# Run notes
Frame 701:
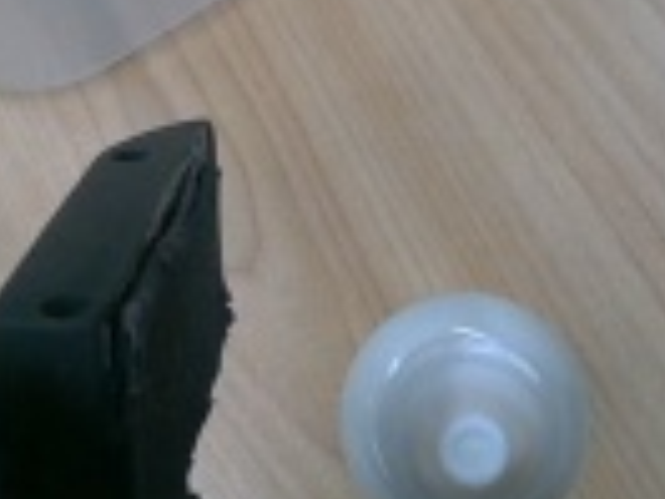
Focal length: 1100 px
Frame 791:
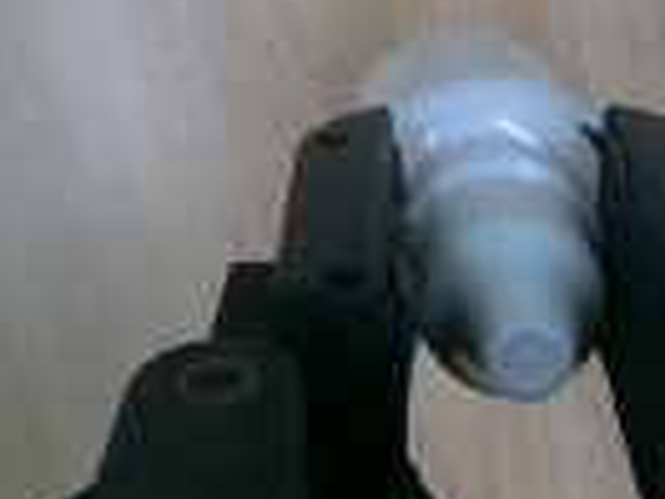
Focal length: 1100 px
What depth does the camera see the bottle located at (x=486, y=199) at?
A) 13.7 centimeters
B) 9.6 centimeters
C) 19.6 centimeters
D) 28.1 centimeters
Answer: B
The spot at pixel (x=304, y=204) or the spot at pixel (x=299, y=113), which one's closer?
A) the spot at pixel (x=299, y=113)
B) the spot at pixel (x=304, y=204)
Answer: B
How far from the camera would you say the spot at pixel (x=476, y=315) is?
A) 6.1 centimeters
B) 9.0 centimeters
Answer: B
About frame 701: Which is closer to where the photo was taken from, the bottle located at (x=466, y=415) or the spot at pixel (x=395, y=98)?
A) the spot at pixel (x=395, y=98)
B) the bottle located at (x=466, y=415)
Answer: B
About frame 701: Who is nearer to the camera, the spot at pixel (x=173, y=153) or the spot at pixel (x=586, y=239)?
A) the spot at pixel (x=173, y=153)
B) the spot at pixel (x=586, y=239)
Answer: A
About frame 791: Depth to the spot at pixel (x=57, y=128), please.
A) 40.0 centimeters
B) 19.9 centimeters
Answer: B
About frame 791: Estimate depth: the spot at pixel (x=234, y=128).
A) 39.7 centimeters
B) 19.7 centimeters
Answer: B
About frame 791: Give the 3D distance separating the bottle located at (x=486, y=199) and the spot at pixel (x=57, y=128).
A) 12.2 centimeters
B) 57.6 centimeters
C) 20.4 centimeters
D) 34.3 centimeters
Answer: A
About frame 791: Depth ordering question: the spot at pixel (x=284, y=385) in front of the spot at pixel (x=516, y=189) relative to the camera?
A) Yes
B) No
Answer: A
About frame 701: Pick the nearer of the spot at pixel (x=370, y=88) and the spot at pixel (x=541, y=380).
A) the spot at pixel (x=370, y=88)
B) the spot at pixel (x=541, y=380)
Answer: B
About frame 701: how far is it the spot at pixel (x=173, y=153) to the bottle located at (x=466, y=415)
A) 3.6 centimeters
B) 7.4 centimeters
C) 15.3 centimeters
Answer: A
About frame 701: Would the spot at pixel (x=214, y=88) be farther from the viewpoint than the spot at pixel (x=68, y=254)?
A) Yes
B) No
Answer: A
